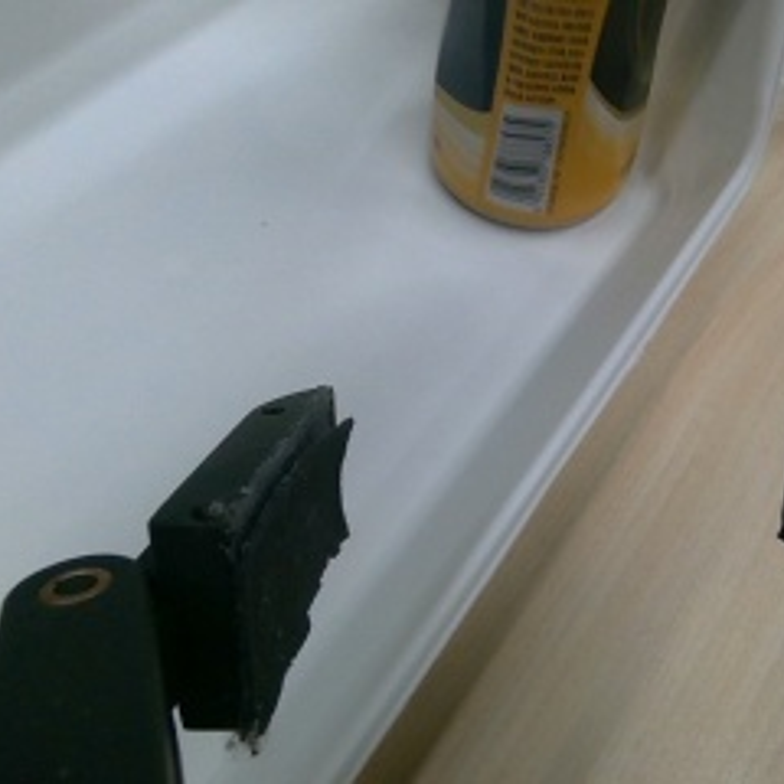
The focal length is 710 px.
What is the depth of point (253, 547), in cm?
7.1
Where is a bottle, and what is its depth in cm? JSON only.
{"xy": [543, 66], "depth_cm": 15.9}
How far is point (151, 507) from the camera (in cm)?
15.7
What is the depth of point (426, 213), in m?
0.205
